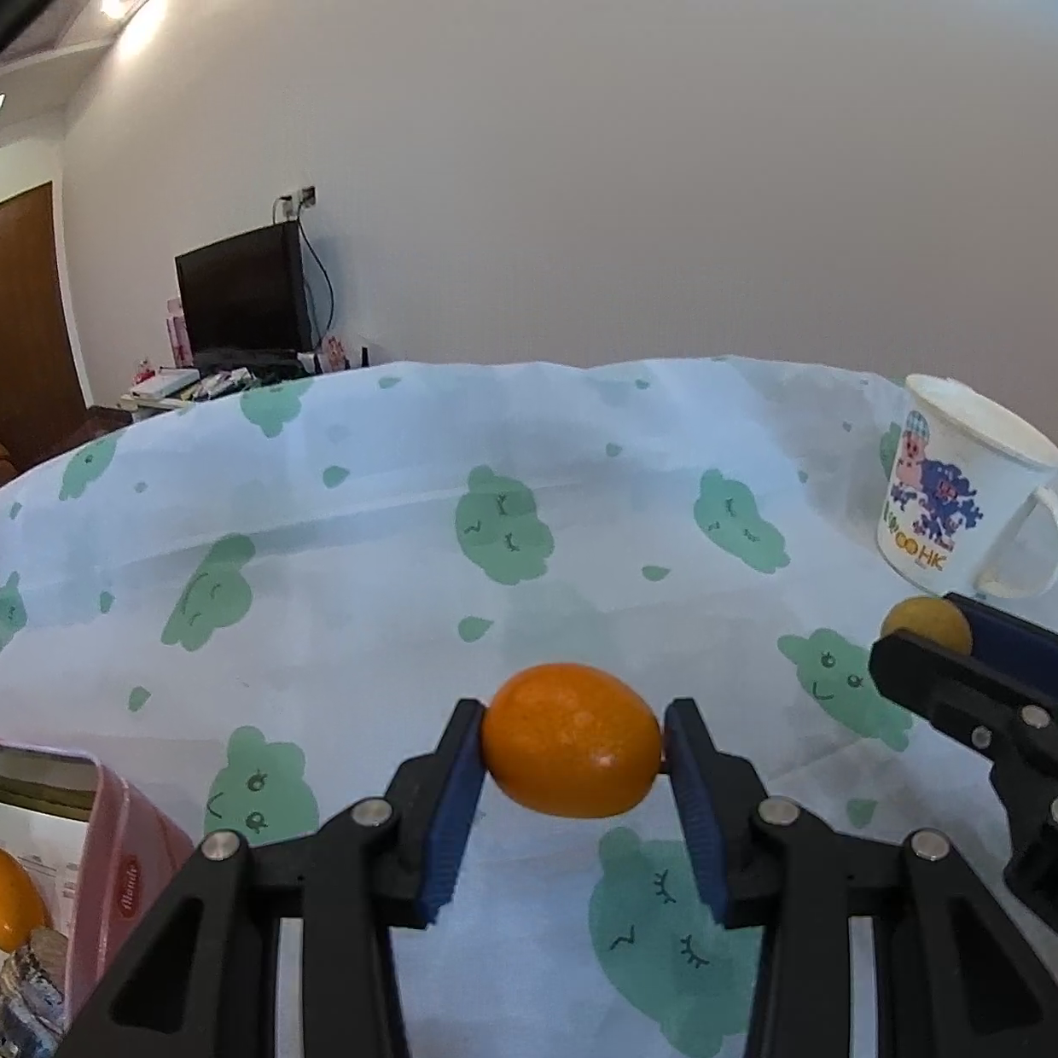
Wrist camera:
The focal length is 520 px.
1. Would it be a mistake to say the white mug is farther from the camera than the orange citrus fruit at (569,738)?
no
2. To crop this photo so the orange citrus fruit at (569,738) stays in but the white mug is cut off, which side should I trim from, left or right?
right
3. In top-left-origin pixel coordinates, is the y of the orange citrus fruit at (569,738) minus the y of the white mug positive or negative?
positive
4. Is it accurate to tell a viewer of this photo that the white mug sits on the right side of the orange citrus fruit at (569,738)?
yes
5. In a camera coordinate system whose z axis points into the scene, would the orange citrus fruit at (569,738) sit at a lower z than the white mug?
yes
